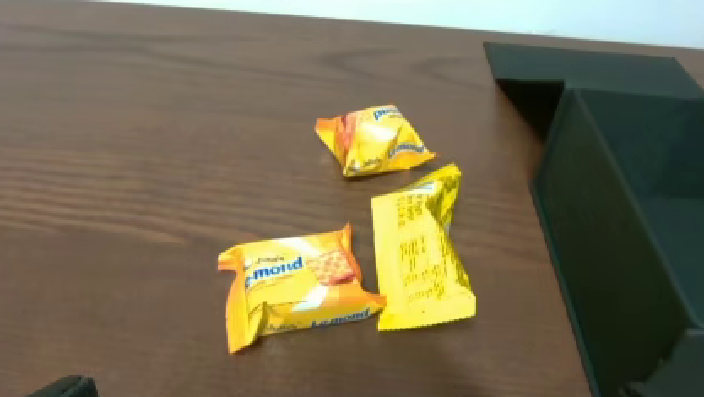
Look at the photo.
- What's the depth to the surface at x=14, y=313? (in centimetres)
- Approx. 28.1 centimetres.
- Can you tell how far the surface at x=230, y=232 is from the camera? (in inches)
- Approx. 13.2 inches.
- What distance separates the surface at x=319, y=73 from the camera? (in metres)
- Approx. 0.499 metres.
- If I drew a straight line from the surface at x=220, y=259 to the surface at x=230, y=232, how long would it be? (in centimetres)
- Approx. 4.0 centimetres.
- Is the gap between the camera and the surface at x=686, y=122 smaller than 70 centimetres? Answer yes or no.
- Yes.
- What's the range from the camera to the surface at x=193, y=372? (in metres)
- Approx. 0.261 metres.
